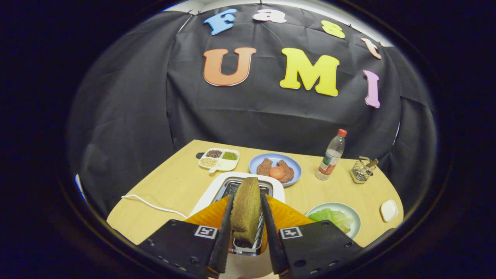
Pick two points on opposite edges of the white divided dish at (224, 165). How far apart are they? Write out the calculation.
Actual span ~ 17.0 cm
Opposite edges: (198, 160), (238, 160)
Span in pixels = 238 - 198 = 40 px
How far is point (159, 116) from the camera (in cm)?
64.0
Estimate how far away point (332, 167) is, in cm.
39.0
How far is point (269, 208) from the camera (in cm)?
10.1
